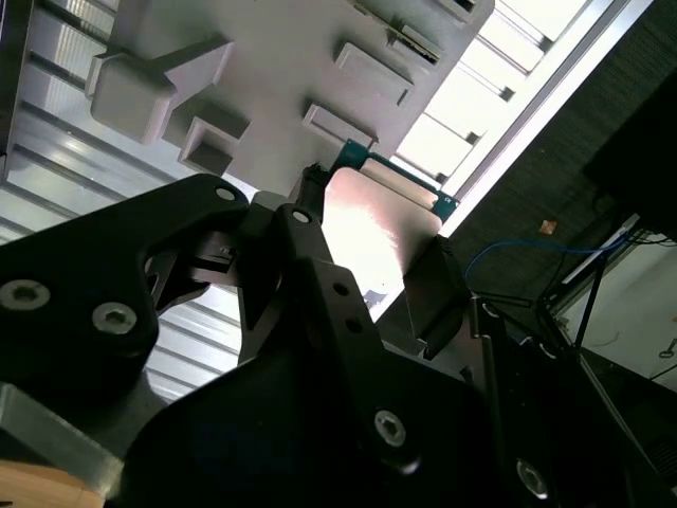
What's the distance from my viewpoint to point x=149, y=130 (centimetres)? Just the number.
18.4
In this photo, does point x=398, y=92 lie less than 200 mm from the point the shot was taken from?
no
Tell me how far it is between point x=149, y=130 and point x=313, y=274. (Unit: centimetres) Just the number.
13.7
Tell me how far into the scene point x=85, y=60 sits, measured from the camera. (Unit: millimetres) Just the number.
301
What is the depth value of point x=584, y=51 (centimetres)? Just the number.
29.3
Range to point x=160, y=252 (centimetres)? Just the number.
8.6
